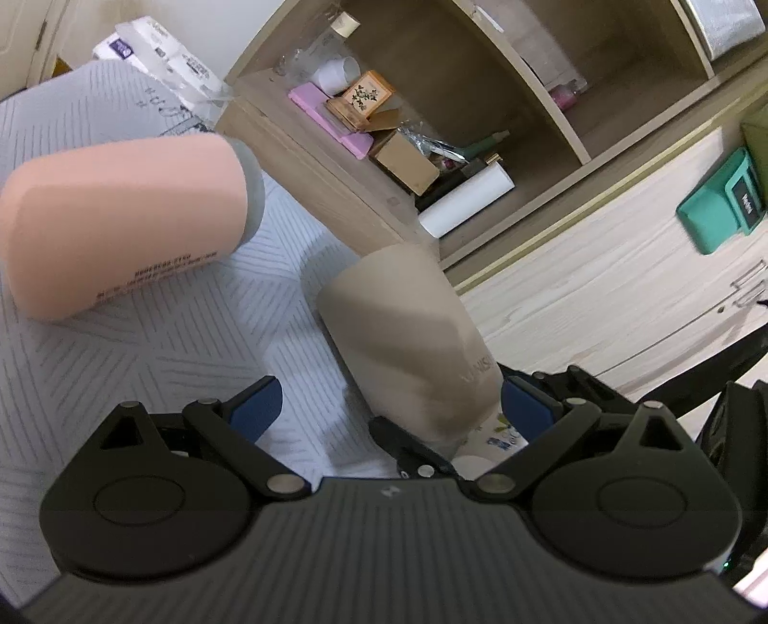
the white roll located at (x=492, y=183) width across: 5.6 cm.
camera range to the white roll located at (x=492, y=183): 57.3 cm.
